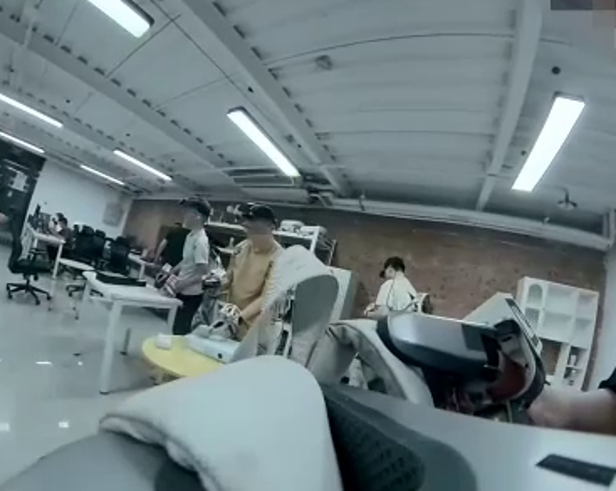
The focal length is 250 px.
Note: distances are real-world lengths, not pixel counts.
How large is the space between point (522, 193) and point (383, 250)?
205.1cm

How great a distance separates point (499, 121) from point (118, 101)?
4.239 metres

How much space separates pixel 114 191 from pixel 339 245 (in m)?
5.100

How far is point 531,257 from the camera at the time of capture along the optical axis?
2753 millimetres

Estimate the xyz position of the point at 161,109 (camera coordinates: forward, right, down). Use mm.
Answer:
(3007, -1996, -1897)

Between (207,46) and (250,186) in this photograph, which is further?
(250,186)

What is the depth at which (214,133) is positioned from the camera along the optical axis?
11.314 ft

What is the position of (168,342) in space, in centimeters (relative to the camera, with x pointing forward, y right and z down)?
(113.7, -70.6, 48.9)

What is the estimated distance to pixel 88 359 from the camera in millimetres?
1807

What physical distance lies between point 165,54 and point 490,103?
9.801 feet

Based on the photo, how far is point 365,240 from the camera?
3.888 m

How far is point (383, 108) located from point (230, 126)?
2.029 meters

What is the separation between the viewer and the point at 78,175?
13.629ft

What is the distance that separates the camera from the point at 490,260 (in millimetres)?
3001

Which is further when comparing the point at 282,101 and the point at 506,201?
the point at 506,201

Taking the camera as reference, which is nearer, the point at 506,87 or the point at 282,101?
the point at 506,87

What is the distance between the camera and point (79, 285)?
3.642m

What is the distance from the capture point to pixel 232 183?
465.0 cm

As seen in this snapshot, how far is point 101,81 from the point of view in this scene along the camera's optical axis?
7.608 feet

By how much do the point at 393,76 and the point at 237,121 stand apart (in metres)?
1.485

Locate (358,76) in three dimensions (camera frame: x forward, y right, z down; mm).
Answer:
(1919, 424, -1435)

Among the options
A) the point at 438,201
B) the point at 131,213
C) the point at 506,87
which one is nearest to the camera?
the point at 506,87

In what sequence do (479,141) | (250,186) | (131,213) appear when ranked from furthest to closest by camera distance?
(131,213)
(250,186)
(479,141)
